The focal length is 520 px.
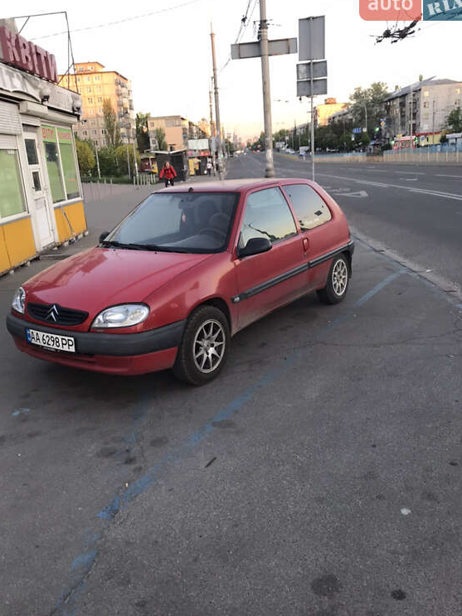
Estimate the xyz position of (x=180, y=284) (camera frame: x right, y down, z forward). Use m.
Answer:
(-0.38, -0.18, 3.91)

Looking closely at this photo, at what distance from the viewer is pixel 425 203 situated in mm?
16283

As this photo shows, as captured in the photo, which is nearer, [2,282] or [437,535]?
[437,535]

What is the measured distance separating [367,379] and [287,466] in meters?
1.43

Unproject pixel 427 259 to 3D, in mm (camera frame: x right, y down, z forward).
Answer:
(3272, -815, 8588)

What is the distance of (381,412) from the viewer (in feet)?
12.0

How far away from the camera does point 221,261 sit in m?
4.32

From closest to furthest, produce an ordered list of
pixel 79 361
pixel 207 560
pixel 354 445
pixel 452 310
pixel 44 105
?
pixel 207 560
pixel 354 445
pixel 79 361
pixel 452 310
pixel 44 105

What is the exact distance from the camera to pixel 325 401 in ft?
12.7

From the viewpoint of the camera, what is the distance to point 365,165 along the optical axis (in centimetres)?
6156

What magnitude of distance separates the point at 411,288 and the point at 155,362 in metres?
4.33

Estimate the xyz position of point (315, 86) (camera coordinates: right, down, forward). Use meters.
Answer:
(1.95, -5.11, 11.91)

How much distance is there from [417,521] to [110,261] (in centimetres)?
306

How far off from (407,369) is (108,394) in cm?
250

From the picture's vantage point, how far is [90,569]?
2352 millimetres

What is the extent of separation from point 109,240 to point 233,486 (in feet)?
9.77

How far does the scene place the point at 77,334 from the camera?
12.3 ft

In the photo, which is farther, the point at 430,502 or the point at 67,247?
the point at 67,247

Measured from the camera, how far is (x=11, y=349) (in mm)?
5315

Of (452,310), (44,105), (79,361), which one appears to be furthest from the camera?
(44,105)

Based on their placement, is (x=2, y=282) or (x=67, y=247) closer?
(x=2, y=282)

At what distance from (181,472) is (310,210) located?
3550 mm

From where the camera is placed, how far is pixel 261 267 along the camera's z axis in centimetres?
475
